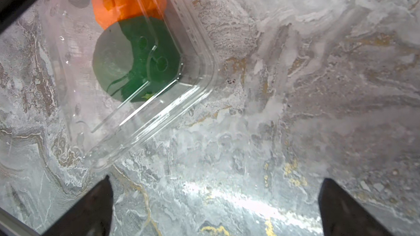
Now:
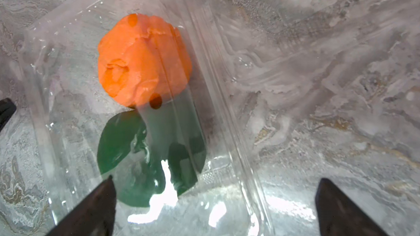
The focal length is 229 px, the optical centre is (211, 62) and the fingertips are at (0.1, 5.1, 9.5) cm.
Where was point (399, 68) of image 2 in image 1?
out of view
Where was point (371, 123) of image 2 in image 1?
[417, 32]
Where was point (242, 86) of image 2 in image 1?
[272, 20]
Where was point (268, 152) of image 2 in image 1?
[303, 82]
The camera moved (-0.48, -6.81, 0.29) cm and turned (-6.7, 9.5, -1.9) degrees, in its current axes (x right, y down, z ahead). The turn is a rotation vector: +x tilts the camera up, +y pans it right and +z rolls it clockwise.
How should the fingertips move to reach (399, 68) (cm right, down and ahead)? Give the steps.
Match in image 1: out of view, so can't triangulate
Depth by eye ≈ 14.8 cm
Right of the camera = (x - centre x) × depth / focal length = (399 - 211) × 14.8 / 229 = 12.2 cm
Down from the camera = (y - centre y) × depth / focal length = (68 - 62) × 14.8 / 229 = 0.4 cm
From the fingertips = (right, down, depth) - fingertips = (12.2, 0.4, 14.8) - (0.1, 5.1, 9.5) = (12.1, -4.7, 5.3) cm
Would closing now pinch that exact spot? no
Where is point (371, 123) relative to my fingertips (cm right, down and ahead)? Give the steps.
Match in image 1: (417, 32)
Lens distortion: small
Without the rotation = (417, 32) rotated by (6.7, -9.5, 1.9) degrees = (361, 15)
Shift in y = 15 - 123 = -108 px
Pixels from centre = 15 - 62 = -47 px
Depth = (focal length × move down - pixels from centre × move ahead) / shift = (229 × (-6.81) - (-47) × 0.29) / (-108) = (-1559.49 - (-13.63)) / (-108) = -1545.86 / (-108) = 14.3 cm
Right of the camera ≈ 10.0 cm
Down from the camera ≈ 3.6 cm
From the fingertips = (right, down, depth) - fingertips = (10.0, 3.6, 14.3) - (0.1, 5.1, 9.5) = (9.9, -1.5, 4.8) cm
Would closing now pinch that exact spot? no
